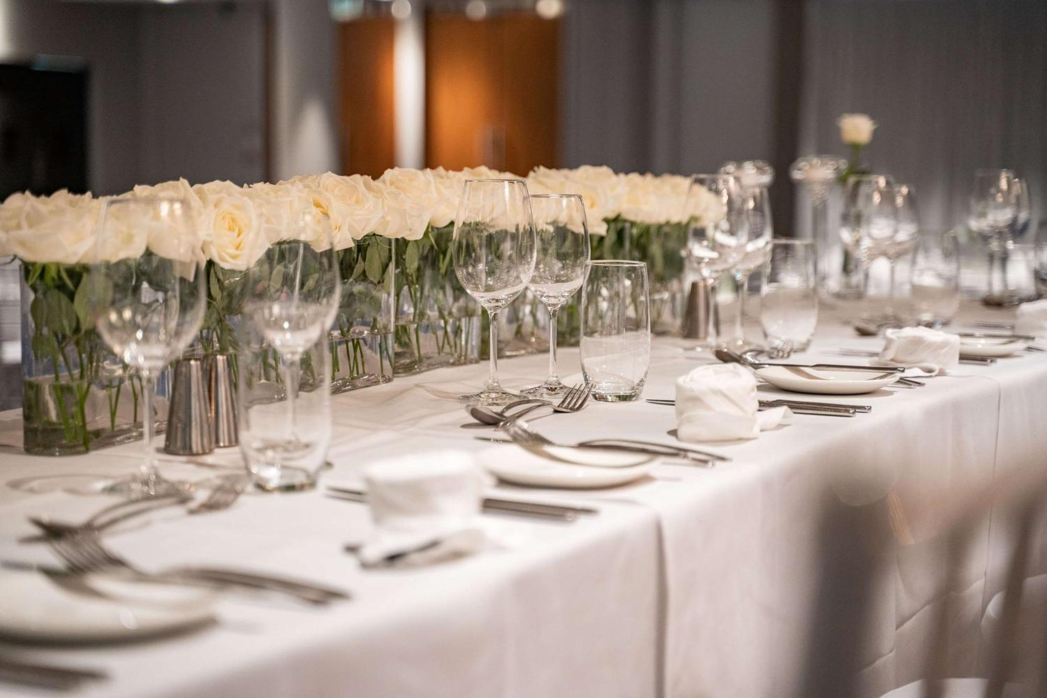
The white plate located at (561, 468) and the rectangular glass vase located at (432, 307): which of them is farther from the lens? The rectangular glass vase.
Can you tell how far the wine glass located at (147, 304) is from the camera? 1.3 metres.
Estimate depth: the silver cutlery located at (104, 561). 1.1 metres.
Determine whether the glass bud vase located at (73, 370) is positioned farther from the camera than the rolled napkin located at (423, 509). Yes.
